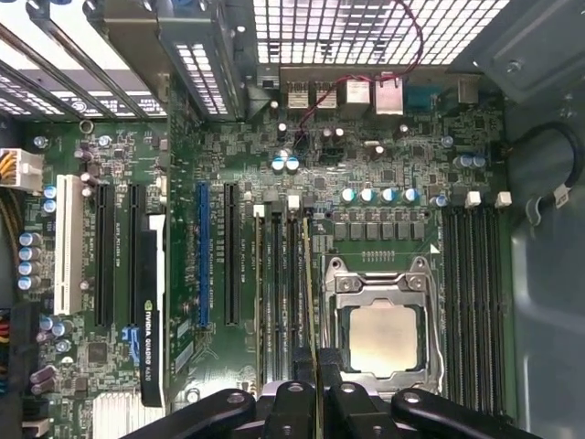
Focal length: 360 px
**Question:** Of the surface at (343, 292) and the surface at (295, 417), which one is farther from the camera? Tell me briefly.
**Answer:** Looks like the surface at (343, 292).

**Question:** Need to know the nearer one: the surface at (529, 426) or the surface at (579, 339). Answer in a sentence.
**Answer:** The surface at (579, 339) is closest.

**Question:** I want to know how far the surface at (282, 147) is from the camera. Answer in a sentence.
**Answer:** The surface at (282, 147) sits about 24.1 centimeters away.

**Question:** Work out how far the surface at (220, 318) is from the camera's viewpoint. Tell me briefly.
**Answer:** Looks like 23.4 centimeters.

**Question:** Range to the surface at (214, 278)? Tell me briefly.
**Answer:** Around 23.6 centimeters.

